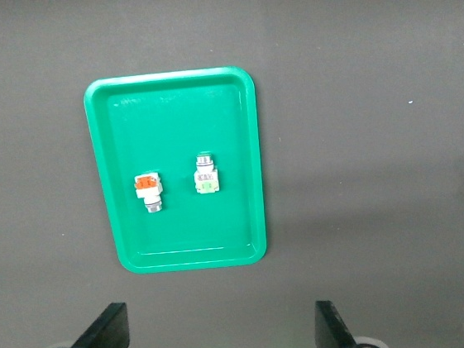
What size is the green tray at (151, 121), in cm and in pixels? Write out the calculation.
True size: about 33.1 cm
Opposite edges: (167, 73), (186, 270)
Size in the image = sqrt((186 - 167)^2 + (270 - 73)^2) = 198 px
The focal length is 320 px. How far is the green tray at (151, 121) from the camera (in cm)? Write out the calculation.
Distance = focal length * true size / size in the image = 320 * 33.1 / 198 = 53.5 cm
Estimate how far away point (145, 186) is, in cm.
52.8
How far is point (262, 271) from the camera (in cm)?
61.1
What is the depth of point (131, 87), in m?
0.497
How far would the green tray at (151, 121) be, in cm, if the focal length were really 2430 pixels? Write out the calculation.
Distance = focal length * true size / size in the image = 2430 * 33.1 / 198 = 406.2 cm
